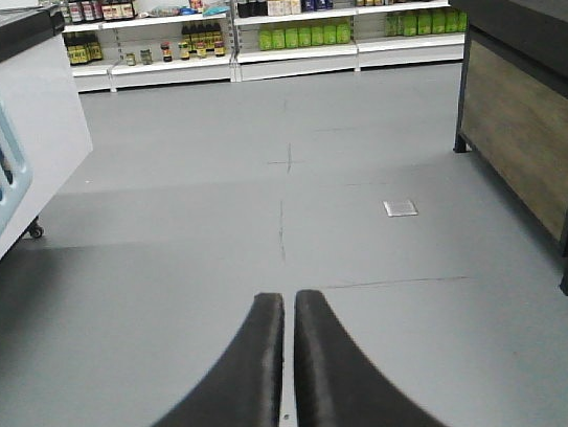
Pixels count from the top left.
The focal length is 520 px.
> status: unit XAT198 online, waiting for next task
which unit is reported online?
XAT198
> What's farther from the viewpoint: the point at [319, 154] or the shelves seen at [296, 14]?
shelves seen at [296, 14]
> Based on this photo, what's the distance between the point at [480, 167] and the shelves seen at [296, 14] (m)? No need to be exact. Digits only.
2.1
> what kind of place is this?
Looks like a shop aisle
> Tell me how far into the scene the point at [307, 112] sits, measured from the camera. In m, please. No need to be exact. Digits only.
3.2
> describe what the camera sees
A wide stretch of grey tiled floor with white shelves of bottles and green containers along the back, a white unit on the left, a brown and black unit on the right, and dark gripper parts at the bottom.
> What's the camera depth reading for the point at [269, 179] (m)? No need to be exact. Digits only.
2.4
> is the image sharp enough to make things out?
Yes, it's fairly clear overall, though small details like labels are hard to read.
